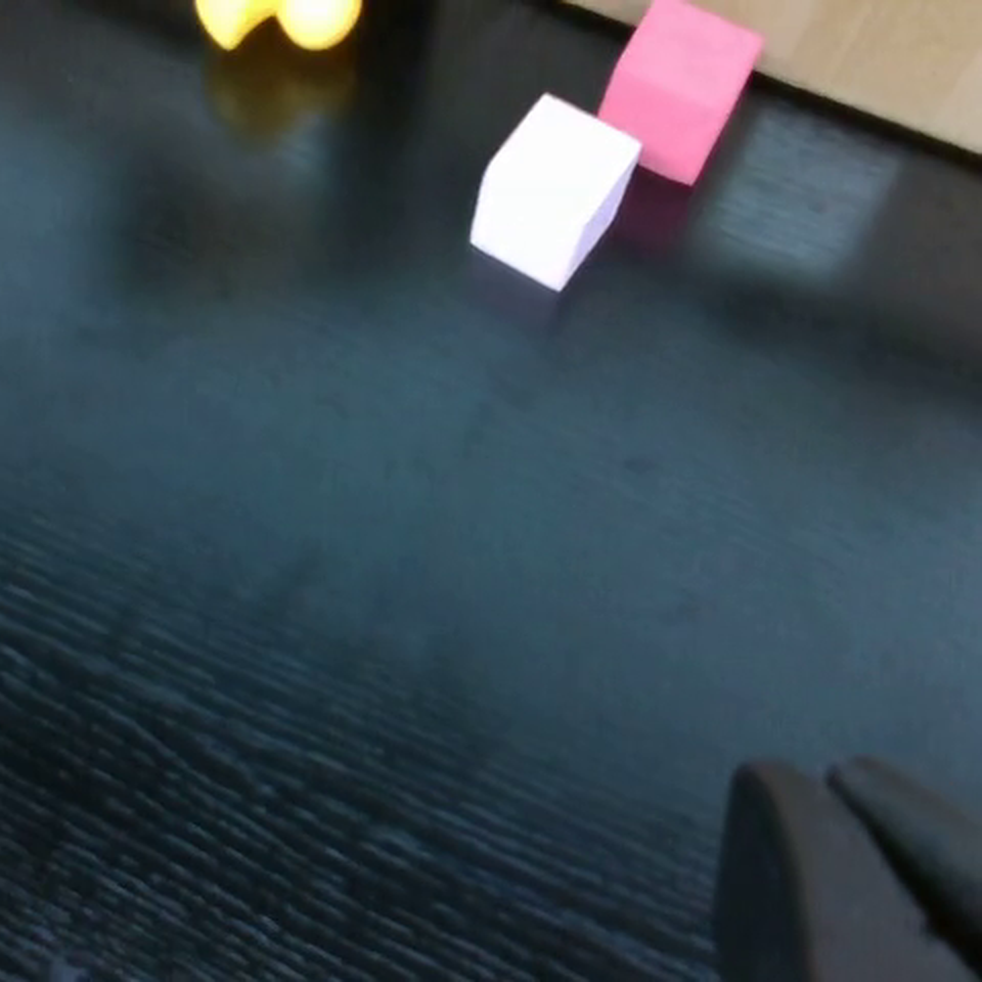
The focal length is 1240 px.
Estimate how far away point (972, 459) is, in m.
0.376
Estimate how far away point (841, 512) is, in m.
0.367
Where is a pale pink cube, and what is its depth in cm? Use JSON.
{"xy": [684, 70], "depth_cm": 38.8}
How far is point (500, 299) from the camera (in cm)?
39.3
